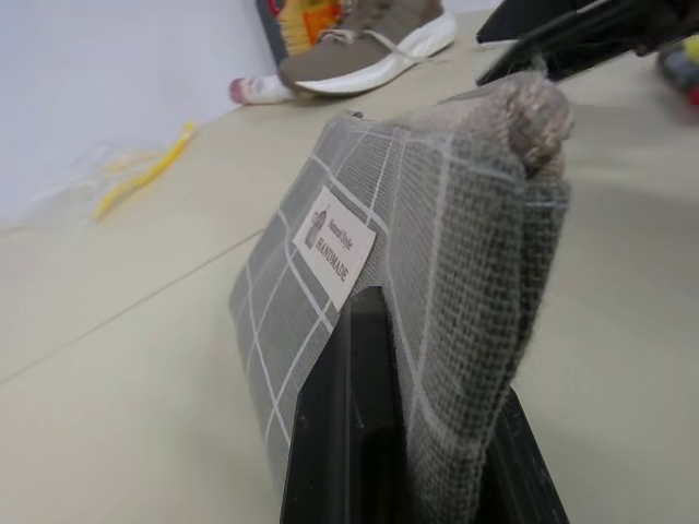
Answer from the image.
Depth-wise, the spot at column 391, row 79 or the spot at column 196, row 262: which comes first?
The spot at column 196, row 262
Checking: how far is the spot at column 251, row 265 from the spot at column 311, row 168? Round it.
Roughly 6 centimeters
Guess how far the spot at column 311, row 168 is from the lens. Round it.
Roughly 18 centimeters
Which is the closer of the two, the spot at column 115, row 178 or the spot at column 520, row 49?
The spot at column 520, row 49
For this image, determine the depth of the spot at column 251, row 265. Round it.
Roughly 22 centimeters
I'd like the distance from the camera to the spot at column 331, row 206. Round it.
Roughly 15 centimeters
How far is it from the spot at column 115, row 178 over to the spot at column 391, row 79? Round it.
Roughly 36 centimeters
